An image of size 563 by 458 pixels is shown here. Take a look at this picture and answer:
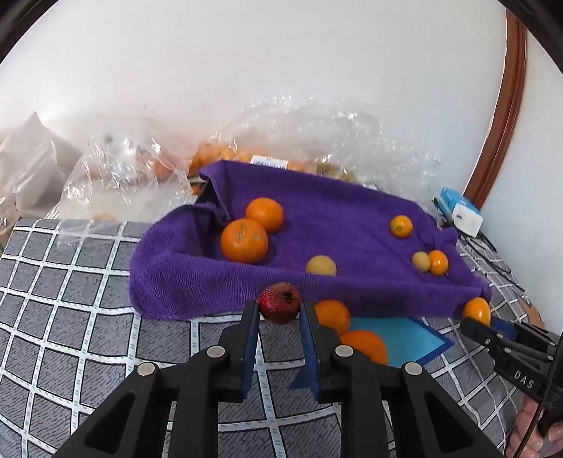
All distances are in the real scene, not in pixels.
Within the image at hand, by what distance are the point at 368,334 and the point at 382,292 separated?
48 millimetres

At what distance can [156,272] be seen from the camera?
131mm

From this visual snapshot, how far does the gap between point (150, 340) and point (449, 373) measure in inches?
9.65

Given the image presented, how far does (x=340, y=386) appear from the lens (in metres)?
0.061

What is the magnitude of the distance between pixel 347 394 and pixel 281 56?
457 millimetres

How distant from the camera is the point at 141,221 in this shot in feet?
0.685

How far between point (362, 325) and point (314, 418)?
0.089 meters

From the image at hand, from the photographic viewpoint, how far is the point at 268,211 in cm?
22.8

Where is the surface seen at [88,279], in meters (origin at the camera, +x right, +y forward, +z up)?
(-0.164, 0.140, -0.039)

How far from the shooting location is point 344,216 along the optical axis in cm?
31.0

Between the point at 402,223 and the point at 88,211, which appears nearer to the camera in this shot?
the point at 88,211

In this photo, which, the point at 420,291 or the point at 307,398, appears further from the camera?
the point at 420,291

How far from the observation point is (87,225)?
0.176 meters

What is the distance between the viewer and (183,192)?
0.731 feet

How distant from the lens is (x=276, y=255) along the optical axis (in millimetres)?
215

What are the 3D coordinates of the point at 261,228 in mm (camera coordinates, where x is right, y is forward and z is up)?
(-17, 194, 0)

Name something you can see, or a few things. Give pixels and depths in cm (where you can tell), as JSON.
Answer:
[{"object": "pale yellow fruit", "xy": [320, 266], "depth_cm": 18.2}, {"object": "purple towel", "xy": [207, 289], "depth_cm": 14.3}, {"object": "grey checked cloth", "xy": [76, 307]}, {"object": "small dark red fruit", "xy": [279, 302], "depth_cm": 11.0}]

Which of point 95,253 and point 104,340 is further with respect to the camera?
point 95,253
